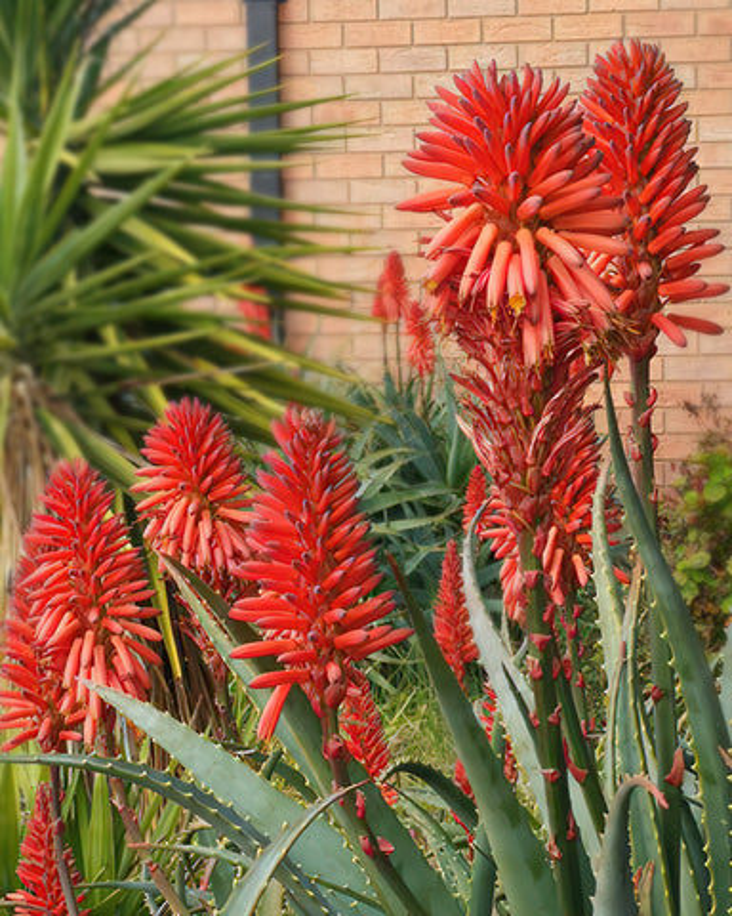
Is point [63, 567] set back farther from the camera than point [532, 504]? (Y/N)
Y
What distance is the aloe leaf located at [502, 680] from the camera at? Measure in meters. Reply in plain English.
The z-distance from the camera to the aloe leaf located at [502, 680] is 1.52 m.
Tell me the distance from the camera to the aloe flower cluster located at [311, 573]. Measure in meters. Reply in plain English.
The scene depth at the aloe flower cluster located at [311, 573] is 1.36 m.
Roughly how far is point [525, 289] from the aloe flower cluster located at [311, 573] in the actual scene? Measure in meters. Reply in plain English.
Straight-line distance, point [525, 289] to the aloe flower cluster located at [311, 573]: 0.26 m.
